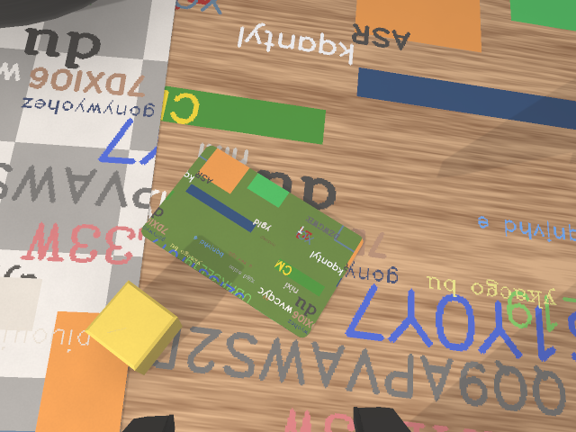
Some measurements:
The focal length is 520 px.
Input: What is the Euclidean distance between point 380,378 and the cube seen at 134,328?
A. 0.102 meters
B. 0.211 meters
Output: A
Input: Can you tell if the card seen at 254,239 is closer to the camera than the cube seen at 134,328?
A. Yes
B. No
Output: B
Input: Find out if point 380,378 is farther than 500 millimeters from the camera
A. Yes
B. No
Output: B
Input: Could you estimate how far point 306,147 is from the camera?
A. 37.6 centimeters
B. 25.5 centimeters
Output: B
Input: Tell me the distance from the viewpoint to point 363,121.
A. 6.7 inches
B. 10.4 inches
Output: B
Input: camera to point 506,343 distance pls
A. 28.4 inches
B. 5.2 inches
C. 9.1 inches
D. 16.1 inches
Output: C
